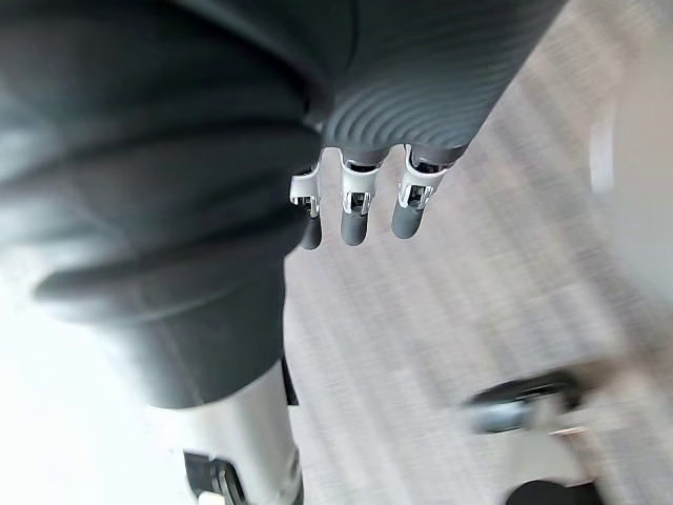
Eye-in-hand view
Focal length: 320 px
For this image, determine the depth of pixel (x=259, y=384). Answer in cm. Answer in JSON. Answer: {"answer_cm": 7.2}
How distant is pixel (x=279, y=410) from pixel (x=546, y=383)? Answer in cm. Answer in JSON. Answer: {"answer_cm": 56.3}
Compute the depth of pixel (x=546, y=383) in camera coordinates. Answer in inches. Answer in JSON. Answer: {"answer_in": 19.4}
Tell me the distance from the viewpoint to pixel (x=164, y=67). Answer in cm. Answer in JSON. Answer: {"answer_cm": 4.0}
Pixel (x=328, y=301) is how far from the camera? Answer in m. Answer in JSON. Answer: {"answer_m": 0.655}
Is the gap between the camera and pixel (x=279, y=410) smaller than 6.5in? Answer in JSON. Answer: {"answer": true}
